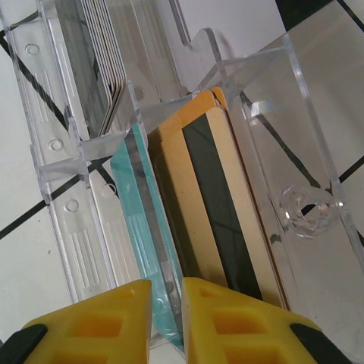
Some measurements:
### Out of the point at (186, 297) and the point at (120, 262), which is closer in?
The point at (186, 297) is the nearer one.

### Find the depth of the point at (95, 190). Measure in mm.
Maybe 169 mm.

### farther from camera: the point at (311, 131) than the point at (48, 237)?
yes

